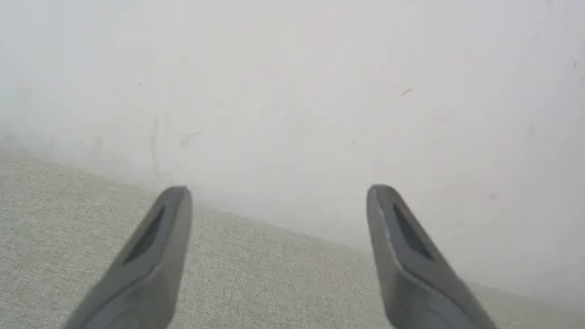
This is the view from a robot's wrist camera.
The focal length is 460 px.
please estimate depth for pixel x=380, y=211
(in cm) The distance between the lens and pixel x=380, y=211 is 9.5 centimetres.
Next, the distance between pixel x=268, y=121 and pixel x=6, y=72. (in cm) The straight-line distance between pixel x=268, y=121 and pixel x=6, y=72 is 26.7 centimetres.
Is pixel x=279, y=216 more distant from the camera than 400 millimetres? Yes
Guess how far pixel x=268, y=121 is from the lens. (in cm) The depth of pixel x=268, y=121 is 48.4 centimetres.
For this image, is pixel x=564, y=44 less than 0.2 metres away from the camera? No
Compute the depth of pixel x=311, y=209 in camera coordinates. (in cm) The distance from the camera to pixel x=311, y=209 is 54.5 centimetres.
